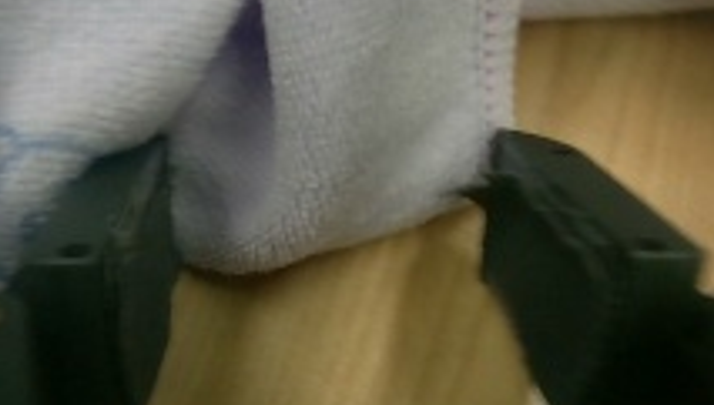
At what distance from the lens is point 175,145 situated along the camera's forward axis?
0.10m

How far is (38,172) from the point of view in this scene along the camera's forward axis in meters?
0.09

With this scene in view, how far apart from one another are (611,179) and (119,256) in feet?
0.19

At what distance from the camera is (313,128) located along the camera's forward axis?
9.4cm

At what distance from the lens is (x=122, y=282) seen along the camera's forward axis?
0.07 m

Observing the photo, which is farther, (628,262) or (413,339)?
(413,339)

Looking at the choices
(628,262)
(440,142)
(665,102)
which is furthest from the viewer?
(665,102)

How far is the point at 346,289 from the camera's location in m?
0.12

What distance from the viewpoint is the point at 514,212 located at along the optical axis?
0.09 m

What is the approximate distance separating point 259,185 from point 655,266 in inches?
1.98

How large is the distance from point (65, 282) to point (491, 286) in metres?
0.06

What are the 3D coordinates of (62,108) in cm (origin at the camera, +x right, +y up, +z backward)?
(-3.8, 1.2, -9.0)

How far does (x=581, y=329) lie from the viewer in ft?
0.26

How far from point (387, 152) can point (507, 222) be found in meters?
0.02

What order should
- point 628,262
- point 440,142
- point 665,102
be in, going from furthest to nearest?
point 665,102, point 440,142, point 628,262

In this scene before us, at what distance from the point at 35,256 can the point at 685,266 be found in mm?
66

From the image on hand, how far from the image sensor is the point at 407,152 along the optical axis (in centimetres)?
10.4

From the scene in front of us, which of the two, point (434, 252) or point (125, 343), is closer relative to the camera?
point (125, 343)

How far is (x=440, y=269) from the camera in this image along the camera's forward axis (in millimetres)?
114

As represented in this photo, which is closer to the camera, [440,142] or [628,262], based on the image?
[628,262]

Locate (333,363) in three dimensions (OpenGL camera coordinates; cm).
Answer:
(-0.4, -2.6, -12.0)

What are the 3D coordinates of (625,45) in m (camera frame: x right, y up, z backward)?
(0.053, 0.032, -0.152)
